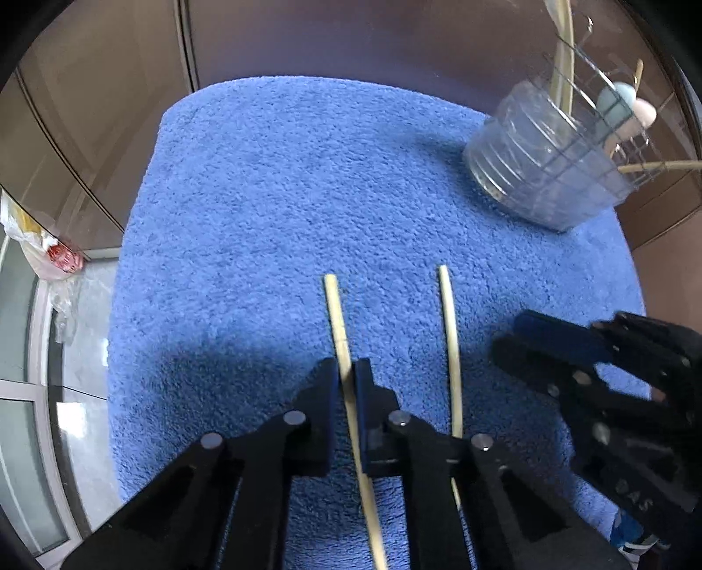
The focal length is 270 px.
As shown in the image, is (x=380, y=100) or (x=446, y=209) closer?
(x=446, y=209)

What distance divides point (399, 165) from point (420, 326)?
0.355 ft

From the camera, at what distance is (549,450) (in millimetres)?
126

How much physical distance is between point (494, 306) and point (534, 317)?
3.2 centimetres

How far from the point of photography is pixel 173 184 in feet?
0.432

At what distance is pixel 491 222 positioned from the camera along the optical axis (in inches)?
6.56

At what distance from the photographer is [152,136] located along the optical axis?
22.1 cm

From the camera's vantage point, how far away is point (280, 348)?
0.119m

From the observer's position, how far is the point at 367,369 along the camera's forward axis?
110mm

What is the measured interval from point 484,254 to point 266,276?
13.2 centimetres

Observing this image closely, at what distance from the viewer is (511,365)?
0.103 meters

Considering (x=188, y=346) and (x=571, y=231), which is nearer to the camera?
(x=188, y=346)

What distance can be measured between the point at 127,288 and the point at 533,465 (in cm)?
27.3

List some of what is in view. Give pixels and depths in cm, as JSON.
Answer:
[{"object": "utensil holder", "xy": [544, 175], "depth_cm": 12.7}, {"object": "blue towel", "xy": [285, 197], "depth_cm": 14.2}]

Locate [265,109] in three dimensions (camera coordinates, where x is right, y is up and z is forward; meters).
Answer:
(-0.062, 0.140, 0.161)

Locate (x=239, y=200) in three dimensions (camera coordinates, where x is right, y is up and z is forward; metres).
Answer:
(-0.061, 0.053, 0.136)

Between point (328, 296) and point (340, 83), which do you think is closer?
point (328, 296)

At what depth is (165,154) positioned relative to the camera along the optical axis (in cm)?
13.6
